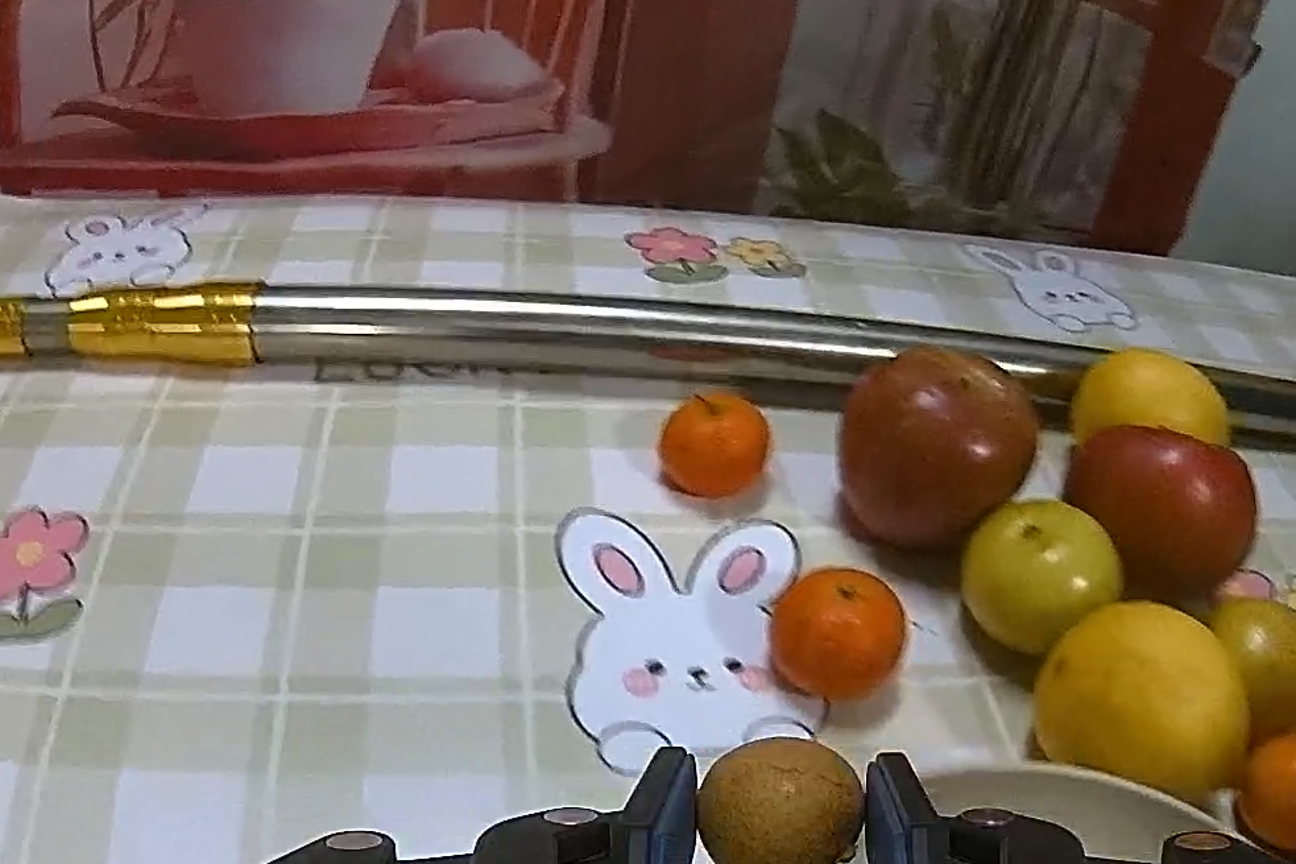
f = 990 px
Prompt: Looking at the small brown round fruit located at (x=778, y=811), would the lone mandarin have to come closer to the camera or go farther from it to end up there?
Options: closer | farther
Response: closer

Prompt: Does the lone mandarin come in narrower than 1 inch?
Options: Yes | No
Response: No

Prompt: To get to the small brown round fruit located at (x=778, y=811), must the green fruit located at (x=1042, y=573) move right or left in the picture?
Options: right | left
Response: left

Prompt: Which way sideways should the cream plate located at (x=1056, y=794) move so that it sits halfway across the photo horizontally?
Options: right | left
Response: left

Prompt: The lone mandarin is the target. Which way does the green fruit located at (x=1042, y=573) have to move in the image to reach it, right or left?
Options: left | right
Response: left

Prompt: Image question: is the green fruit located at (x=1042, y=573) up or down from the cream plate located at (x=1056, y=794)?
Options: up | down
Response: up

